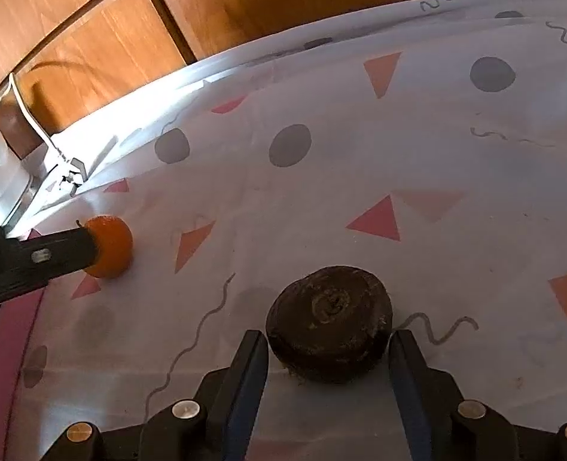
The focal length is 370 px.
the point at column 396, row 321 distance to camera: 13 centimetres
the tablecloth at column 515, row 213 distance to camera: 14 centimetres
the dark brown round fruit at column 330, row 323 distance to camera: 12 centimetres
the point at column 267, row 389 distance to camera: 13 centimetres
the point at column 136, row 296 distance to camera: 19 centimetres
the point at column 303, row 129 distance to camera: 23 centimetres
